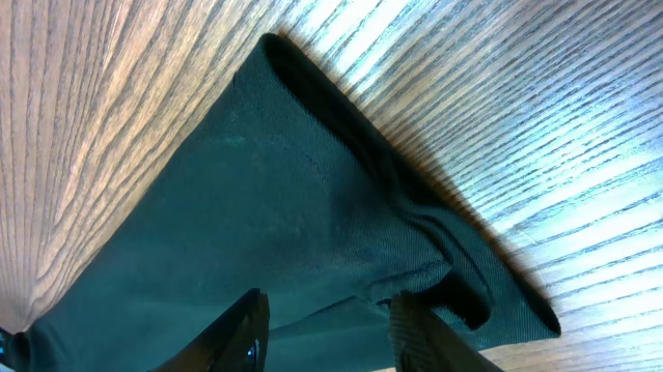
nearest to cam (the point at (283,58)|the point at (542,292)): the point at (283,58)
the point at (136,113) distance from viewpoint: 16 centimeters
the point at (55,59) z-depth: 16 centimeters
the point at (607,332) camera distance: 15 centimeters
